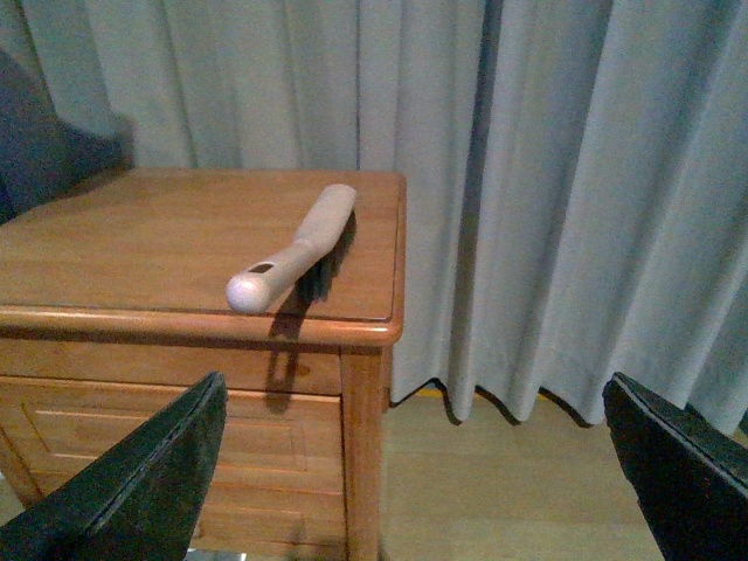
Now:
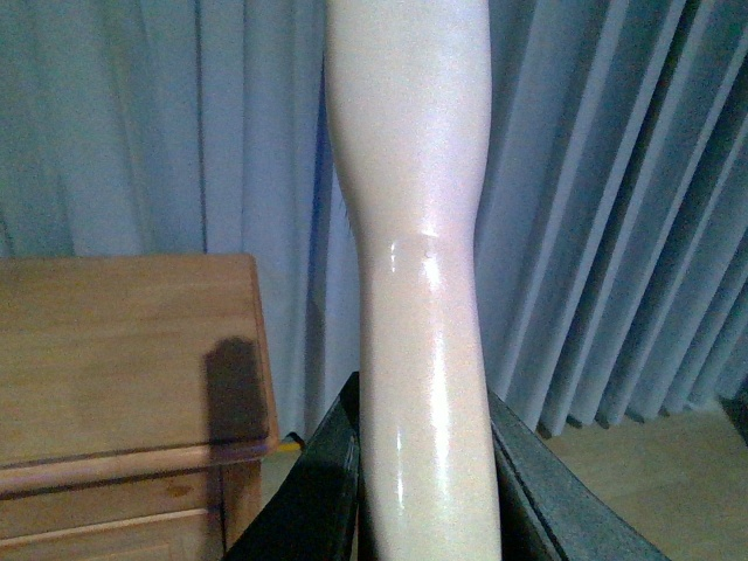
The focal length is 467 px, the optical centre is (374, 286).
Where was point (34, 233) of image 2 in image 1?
[212, 146]
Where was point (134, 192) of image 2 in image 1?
[295, 106]
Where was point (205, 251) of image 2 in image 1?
[357, 169]
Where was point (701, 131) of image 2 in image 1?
out of view
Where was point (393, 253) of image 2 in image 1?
out of view
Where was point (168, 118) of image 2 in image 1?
[329, 27]
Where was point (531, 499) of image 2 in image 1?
on the gripper
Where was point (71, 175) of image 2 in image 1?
[242, 88]
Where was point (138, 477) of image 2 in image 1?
[264, 345]
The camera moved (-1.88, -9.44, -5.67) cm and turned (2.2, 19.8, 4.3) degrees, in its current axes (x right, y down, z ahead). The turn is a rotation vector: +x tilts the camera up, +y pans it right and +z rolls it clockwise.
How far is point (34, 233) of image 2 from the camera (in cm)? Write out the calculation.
Match in image 1: (212, 146)
Lens distortion: small
With the camera's turn undone = (212, 146) rotated by (-2.2, -19.8, -4.3) degrees = (-12, 159)
Shift in y = 159 - 233 = -74 px
Pixels from centre = 159 - 286 = -127 px
Depth = (focal length * move down - pixels from centre * move ahead) / shift = (467 * (-9.44) - (-127) * (-5.67)) / (-74) = (-4408.48 - 720.09) / (-74) = -5128.57 / (-74) = 69.3 cm
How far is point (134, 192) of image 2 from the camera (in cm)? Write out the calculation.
Match in image 1: (295, 106)
Lens distortion: small
With the camera's turn undone = (295, 106) rotated by (-2.2, -19.8, -4.3) degrees = (98, 117)
Shift in y = 117 - 192 = -75 px
Pixels from centre = 117 - 286 = -169 px
Depth = (focal length * move down - pixels from centre * move ahead) / shift = (467 * (-9.44) - (-169) * (-5.67)) / (-75) = (-4408.48 - 958.23) / (-75) = -5366.71 / (-75) = 71.6 cm
